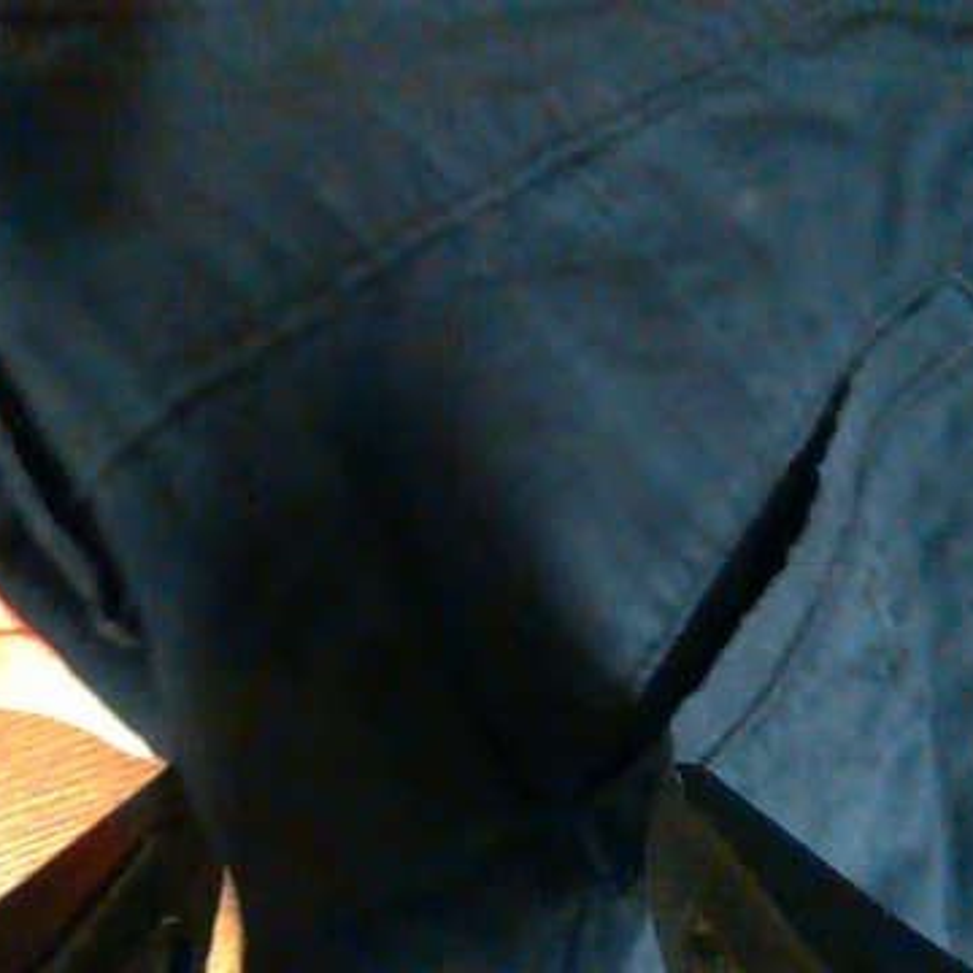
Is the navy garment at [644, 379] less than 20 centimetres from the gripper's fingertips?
Yep.
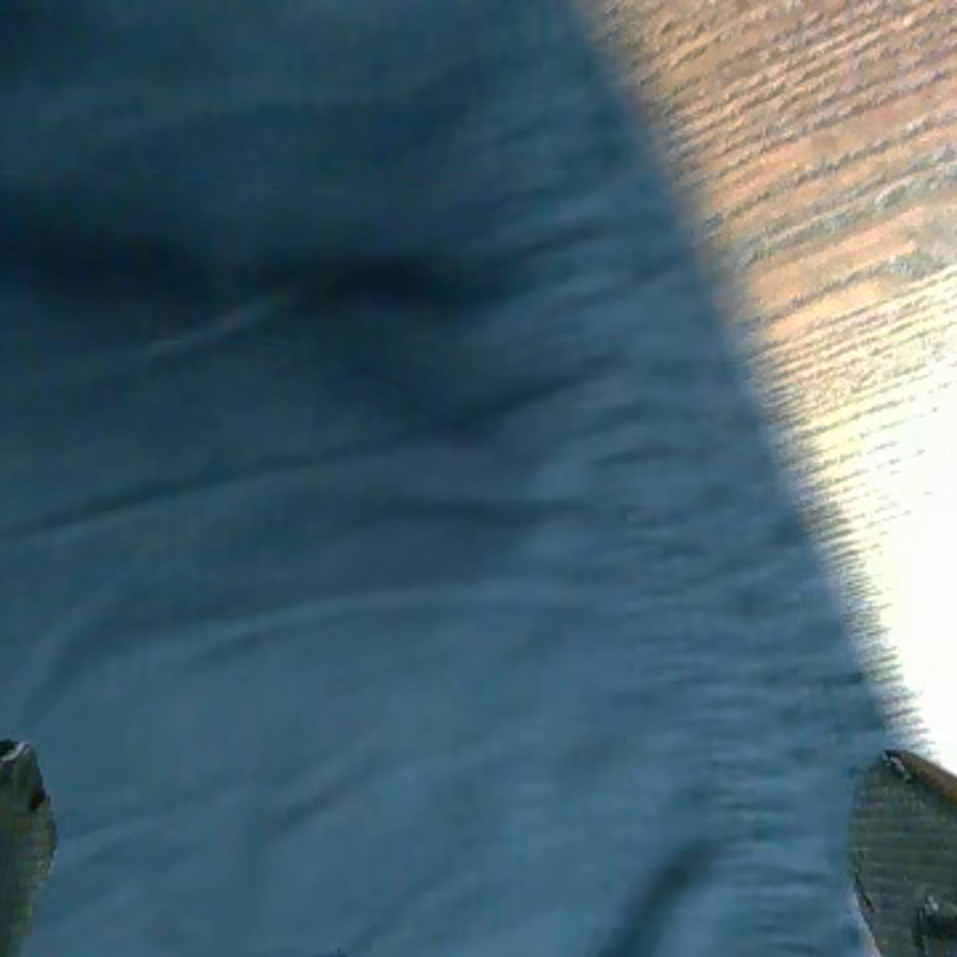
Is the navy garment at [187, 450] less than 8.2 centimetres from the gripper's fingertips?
Nope.
